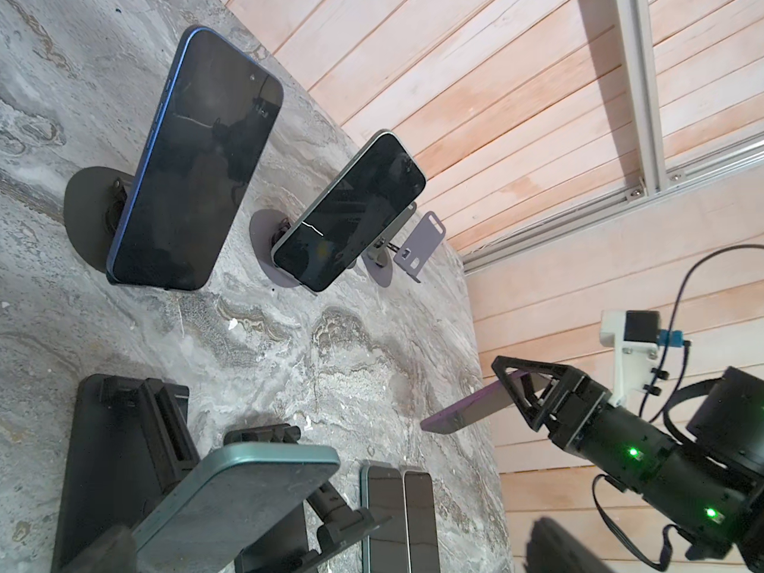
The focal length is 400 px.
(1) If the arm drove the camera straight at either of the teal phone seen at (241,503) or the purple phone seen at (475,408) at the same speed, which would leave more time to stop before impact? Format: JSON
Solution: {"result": "the purple phone"}
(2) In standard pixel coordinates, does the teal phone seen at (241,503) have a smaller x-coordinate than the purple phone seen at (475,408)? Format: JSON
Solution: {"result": "yes"}
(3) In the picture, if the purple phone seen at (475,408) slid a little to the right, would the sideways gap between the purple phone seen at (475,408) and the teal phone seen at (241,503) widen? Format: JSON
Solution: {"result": "yes"}
